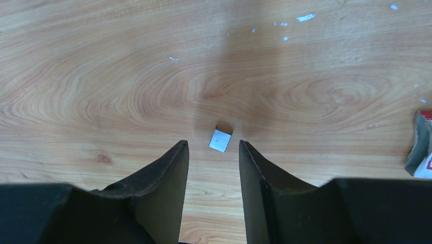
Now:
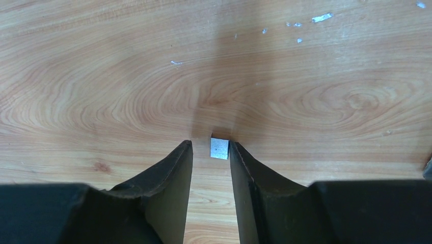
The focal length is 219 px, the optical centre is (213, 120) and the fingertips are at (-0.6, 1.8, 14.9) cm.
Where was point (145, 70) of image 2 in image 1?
[146, 66]
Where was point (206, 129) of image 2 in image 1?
[201, 122]
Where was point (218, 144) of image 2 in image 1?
[214, 137]
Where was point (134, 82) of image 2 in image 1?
[135, 77]
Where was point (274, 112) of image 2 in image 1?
[264, 105]
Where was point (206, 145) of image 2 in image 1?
[202, 137]
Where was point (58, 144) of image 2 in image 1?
[64, 136]
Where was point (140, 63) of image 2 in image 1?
[141, 59]
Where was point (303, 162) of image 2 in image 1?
[293, 154]
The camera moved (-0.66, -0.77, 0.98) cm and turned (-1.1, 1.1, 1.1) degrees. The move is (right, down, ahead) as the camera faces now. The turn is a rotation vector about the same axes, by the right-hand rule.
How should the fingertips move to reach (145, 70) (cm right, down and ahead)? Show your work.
In image 1: (146, 66)
Lens distortion: small
With the camera's turn undone = (146, 66) rotated by (1.1, -1.1, -1.1) degrees = (140, 63)
Shift in y = 63 - 70 = -7 px, too small to triangulate
Estimated depth ≈ 13.6 cm
Right of the camera = (x - centre x) · depth / focal length = (145 - 213) · 13.6 / 219 = -4.2 cm
Down from the camera = (y - centre y) · depth / focal length = (70 - 120) · 13.6 / 219 = -3.1 cm
Offset = (right, down, depth) - fingertips = (-4.2, -3.1, 13.6) - (-0.6, 1.8, 14.9) = (-3.6, -4.9, -1.3) cm
Between the fingers? no
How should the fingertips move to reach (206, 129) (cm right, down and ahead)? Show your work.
In image 1: (201, 122)
Lens distortion: small
With the camera's turn undone = (201, 122) rotated by (1.1, -1.1, -1.1) degrees = (197, 118)
Shift in y = 118 - 129 = -11 px
Pixels from centre = 118 - 120 = -2 px
Depth = (focal length · move down - pixels from centre · move ahead) / shift = (219 · (-0.77) - (-2) · 0.98) / (-11) = (-168.63 - (-1.96)) / (-11) = -166.67 / (-11) = 15.2 cm
Right of the camera = (x - centre x) · depth / focal length = (206 - 213) · 15.2 / 219 = -0.5 cm
Down from the camera = (y - centre y) · depth / focal length = (129 - 120) · 15.2 / 219 = 0.6 cm
Offset = (right, down, depth) - fingertips = (-0.5, 0.6, 15.2) - (-0.6, 1.8, 14.9) = (0.1, -1.2, 0.3) cm
Between the fingers? maybe
